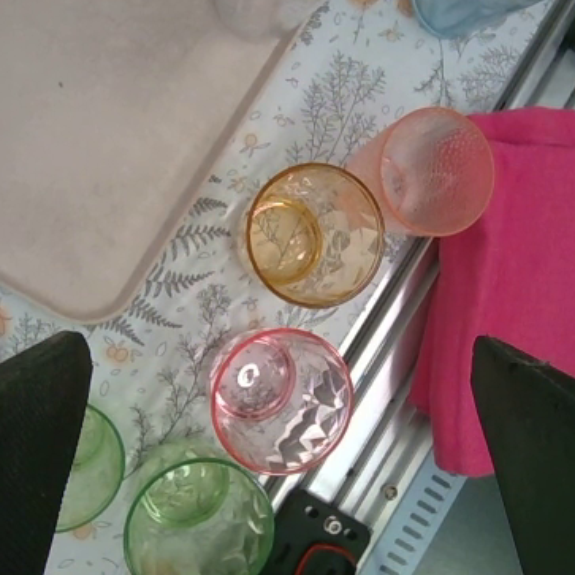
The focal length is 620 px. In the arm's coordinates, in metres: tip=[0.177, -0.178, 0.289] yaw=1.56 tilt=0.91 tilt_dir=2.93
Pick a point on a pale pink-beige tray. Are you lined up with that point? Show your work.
Pale pink-beige tray: at (10, 68)
Going straight down, the gripper lands at: (180, 302)
Error right in the picture ≈ -0.110 m
Error up in the picture ≈ 0.151 m
Picture right, in the arm's axes = (cos(yaw), sin(yaw)) = (cos(1.56), sin(1.56)) = (0.011, 1.000)
Picture up, in the arm's axes = (-sin(yaw), cos(yaw)) = (-1.000, 0.011)
Move = error right × picture right + error up × picture up = -0.110 × (0.011, 1.000) + 0.151 × (-1.000, 0.011) = (-0.152, -0.108) m
Goal = tip + move = (0.177, -0.178) + (-0.152, -0.108) = (0.025, -0.286) m
Length of the move = √((-0.152)² + (-0.108)²) = 0.186 m
Lined up (within 0.02 m)? 0.186 ≥ 0.02, so no
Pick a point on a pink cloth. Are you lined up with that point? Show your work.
Pink cloth: at (555, 271)
Going straight down, the gripper lands at: (180, 302)
Error right in the picture ≈ 0.262 m
Error up in the picture ≈ 0.022 m
Picture right, in the arm's axes = (cos(yaw), sin(yaw)) = (cos(1.56), sin(1.56)) = (0.011, 1.000)
Picture up, in the arm's axes = (-sin(yaw), cos(yaw)) = (-1.000, 0.011)
Move = error right × picture right + error up × picture up = 0.262 × (0.011, 1.000) + 0.022 × (-1.000, 0.011) = (-0.019, 0.262) m
Goal = tip + move = (0.177, -0.178) + (-0.019, 0.262) = (0.158, 0.084) m
Length of the move = √((-0.019)² + 0.262²) = 0.263 m
Lined up (within 0.02 m)? 0.263 ≥ 0.02, so no
